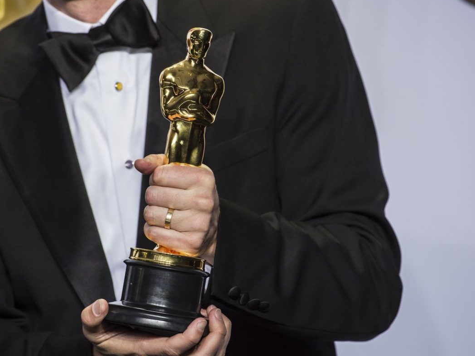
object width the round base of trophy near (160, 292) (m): 0.12
